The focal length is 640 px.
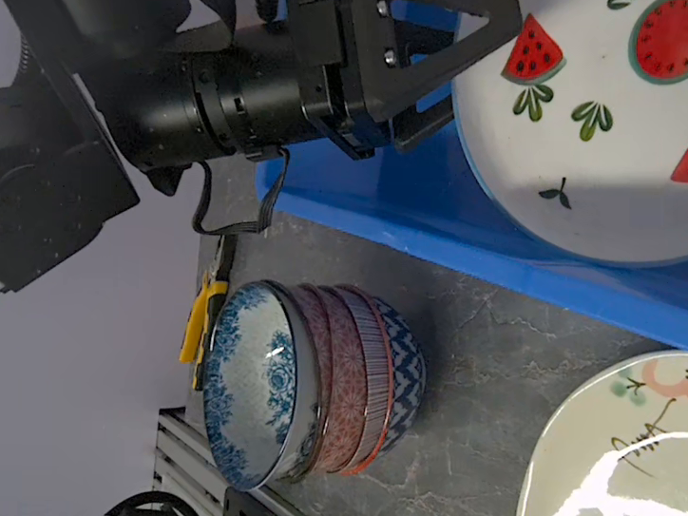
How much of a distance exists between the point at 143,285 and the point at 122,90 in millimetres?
524

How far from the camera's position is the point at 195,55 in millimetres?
326

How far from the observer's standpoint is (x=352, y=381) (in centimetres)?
37.2

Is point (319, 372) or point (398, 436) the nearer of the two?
point (319, 372)

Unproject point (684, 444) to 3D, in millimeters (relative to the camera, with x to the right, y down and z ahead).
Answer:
(156, 80, 266)

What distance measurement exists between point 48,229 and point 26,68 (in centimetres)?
7.2

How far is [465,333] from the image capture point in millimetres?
414

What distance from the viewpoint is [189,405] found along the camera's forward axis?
0.816m

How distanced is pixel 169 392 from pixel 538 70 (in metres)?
0.676

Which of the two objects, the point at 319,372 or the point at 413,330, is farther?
the point at 413,330

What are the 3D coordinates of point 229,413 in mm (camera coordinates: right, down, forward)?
(-71, 98, 442)

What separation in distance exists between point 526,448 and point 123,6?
29.5 cm

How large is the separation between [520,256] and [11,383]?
27.13 inches

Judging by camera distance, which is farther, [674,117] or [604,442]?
[604,442]

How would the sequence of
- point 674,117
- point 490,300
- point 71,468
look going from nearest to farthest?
point 674,117, point 490,300, point 71,468

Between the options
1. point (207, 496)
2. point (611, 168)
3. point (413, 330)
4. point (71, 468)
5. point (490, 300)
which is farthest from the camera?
point (71, 468)

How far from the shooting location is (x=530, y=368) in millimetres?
365

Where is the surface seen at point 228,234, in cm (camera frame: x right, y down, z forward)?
(-11.1, -2.2, 70.2)

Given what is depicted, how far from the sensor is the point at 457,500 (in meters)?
0.409

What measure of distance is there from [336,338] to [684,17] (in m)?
0.238

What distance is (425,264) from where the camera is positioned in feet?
1.488

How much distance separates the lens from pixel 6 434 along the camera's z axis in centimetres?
78.9

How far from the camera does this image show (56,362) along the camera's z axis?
0.801 metres
